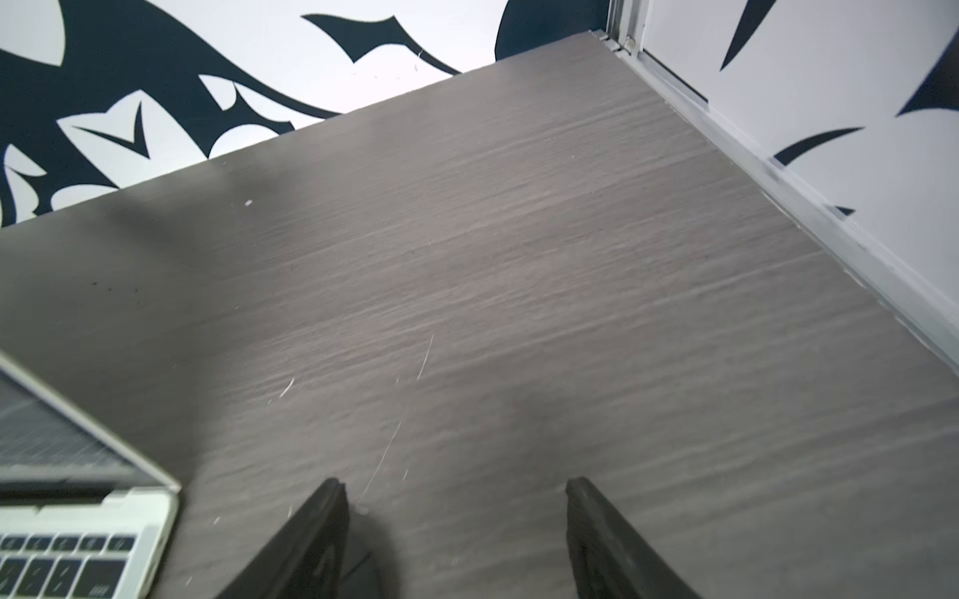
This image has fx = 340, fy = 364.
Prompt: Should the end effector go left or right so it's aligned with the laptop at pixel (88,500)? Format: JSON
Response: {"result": "left"}

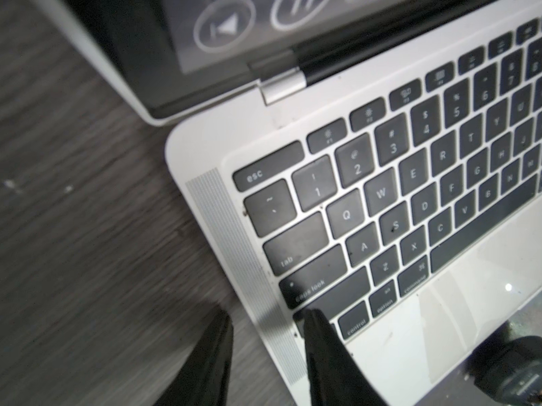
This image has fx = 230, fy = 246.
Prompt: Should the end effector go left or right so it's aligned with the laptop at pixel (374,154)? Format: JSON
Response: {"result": "right"}

